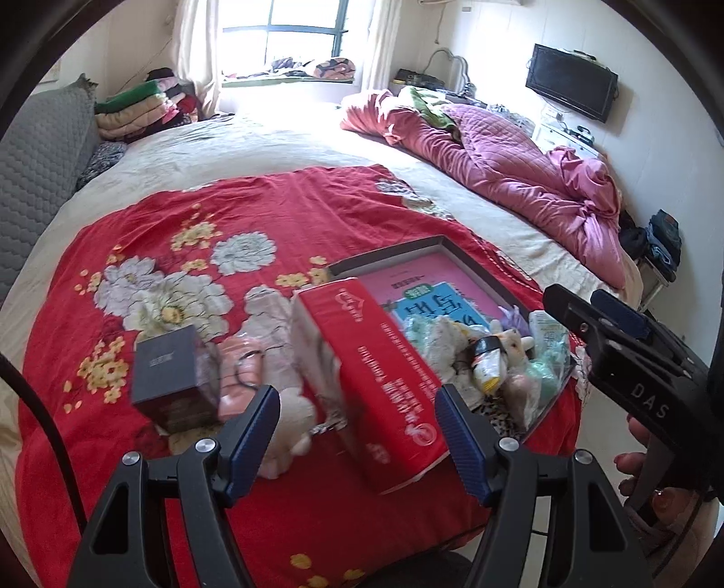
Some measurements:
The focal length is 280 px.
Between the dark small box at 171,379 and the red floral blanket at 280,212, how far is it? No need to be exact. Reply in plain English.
It comes to 0.39 m.
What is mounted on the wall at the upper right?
It is a black flat-screen TV.
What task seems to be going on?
Sorting items on a bed into a box
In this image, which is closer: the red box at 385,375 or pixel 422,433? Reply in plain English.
That would be pixel 422,433.
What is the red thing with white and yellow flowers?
A floral blanket
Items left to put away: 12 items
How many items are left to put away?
There are 12 items left to put away.
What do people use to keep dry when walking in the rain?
An umbrella or a raincoat
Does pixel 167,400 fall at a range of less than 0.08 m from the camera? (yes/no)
no
